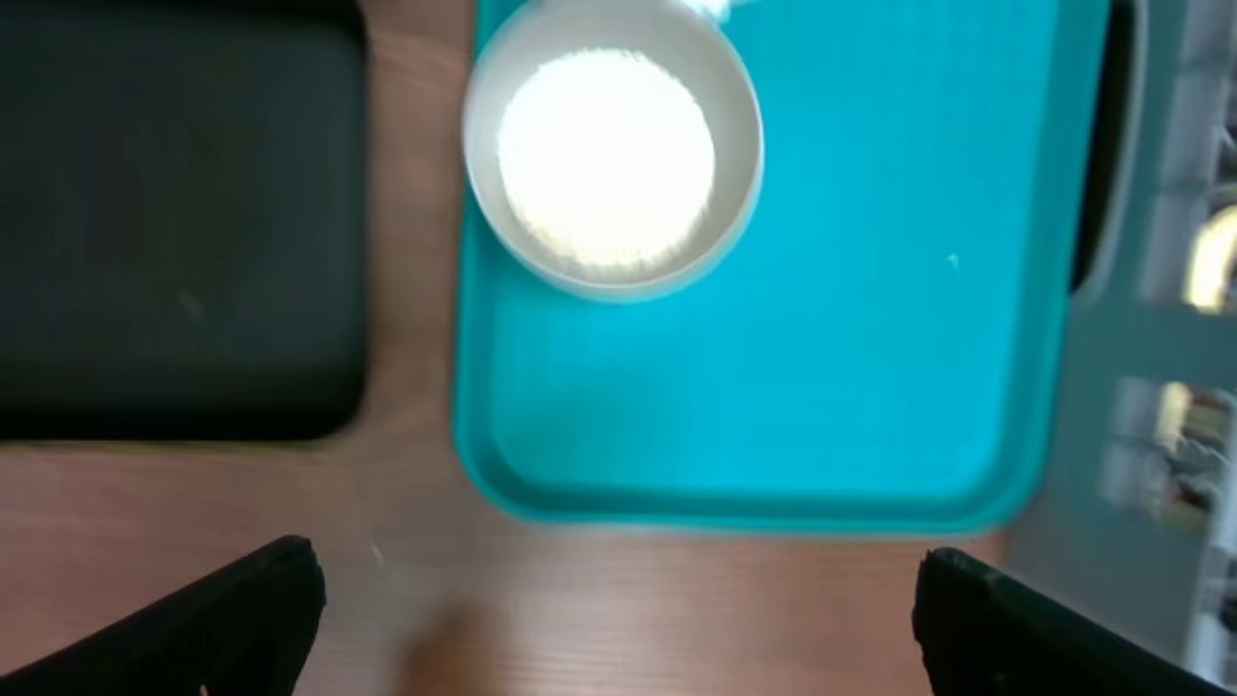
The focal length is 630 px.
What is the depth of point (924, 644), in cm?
9.4
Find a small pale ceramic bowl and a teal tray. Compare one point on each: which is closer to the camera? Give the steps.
Small pale ceramic bowl: pixel (650, 28), depth ≈ 26.2 cm
Teal tray: pixel (814, 397), depth ≈ 32.2 cm
Comparison: 26.2 < 32.2
Answer: small pale ceramic bowl
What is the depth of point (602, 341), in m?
0.30
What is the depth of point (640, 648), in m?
0.33
